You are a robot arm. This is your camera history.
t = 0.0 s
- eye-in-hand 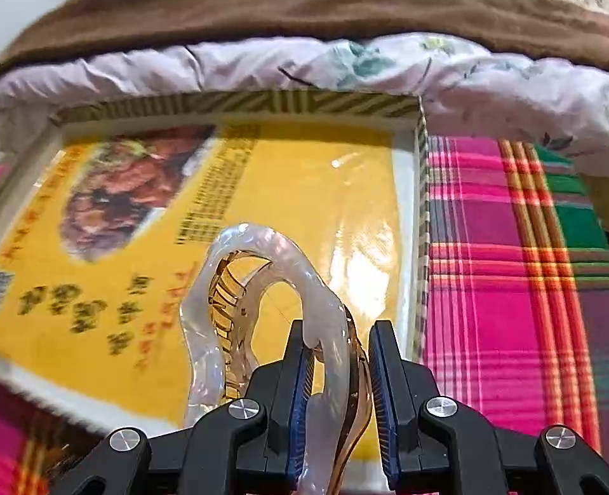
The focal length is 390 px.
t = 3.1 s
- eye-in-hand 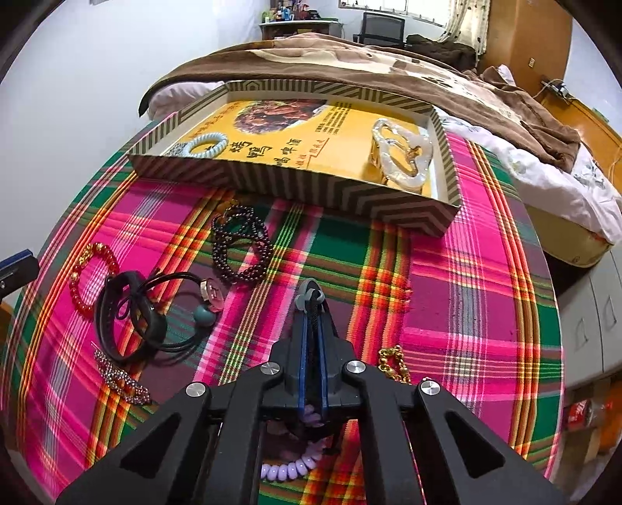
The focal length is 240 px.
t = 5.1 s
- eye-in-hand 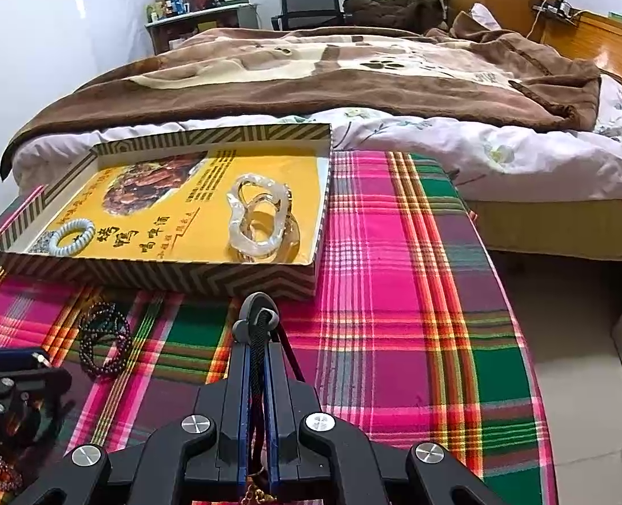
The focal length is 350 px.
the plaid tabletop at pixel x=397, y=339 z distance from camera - 21 centimetres
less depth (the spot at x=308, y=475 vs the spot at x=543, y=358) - the spot at x=308, y=475
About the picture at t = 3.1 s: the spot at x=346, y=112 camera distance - 28 centimetres
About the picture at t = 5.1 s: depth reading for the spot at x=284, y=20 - 223 centimetres
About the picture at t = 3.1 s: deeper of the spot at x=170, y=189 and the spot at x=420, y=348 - the spot at x=170, y=189
